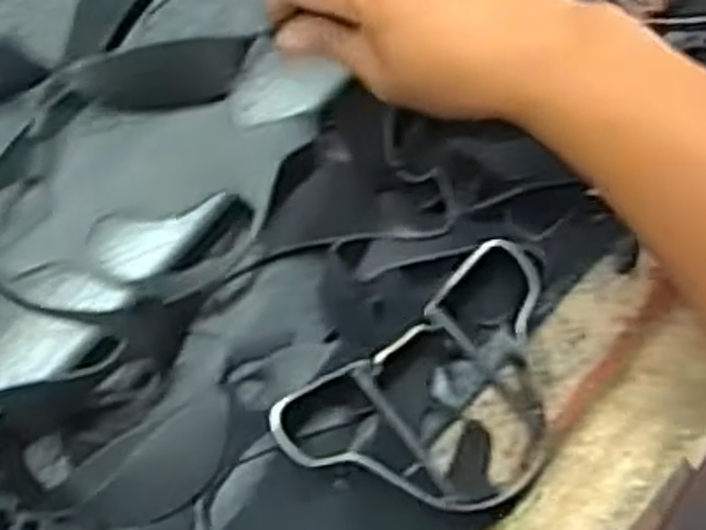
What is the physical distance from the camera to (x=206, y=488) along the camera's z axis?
46.4 centimetres

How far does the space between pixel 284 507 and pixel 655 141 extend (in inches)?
8.51

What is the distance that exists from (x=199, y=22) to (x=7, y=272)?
14.5 cm

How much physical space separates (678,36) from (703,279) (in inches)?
6.15

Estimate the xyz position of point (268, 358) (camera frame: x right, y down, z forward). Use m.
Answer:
(-0.040, 0.044, 0.481)

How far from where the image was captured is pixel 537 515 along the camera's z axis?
446 mm

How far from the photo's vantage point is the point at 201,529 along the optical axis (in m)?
0.455

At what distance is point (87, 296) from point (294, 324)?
0.101 metres

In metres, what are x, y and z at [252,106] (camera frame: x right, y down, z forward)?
(-0.047, -0.074, 0.469)

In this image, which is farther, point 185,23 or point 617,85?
point 185,23

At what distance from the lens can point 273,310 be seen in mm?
489

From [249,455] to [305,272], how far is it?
0.302 feet

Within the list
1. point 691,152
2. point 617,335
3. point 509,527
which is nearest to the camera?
point 691,152

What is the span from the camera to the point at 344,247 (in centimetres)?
47.8

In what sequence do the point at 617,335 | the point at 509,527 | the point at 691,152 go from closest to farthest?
the point at 691,152 → the point at 509,527 → the point at 617,335

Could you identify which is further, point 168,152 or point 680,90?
point 168,152

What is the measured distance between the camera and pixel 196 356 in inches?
18.85

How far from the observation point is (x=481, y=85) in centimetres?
41.8

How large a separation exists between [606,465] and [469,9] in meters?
0.202

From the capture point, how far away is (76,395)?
44.5 centimetres

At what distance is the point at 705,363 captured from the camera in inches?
17.62

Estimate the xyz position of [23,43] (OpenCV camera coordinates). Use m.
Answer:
(-0.150, -0.101, 0.451)

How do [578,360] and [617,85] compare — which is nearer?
[617,85]
